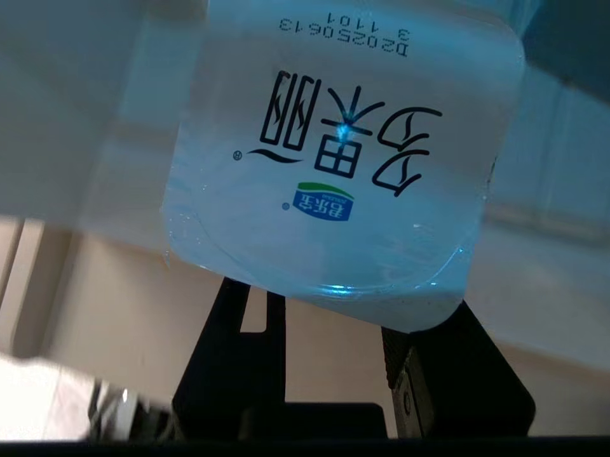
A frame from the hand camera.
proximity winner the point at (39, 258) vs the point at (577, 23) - the point at (577, 23)
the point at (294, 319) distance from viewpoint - 10.0 in
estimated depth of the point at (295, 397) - 10.1 in
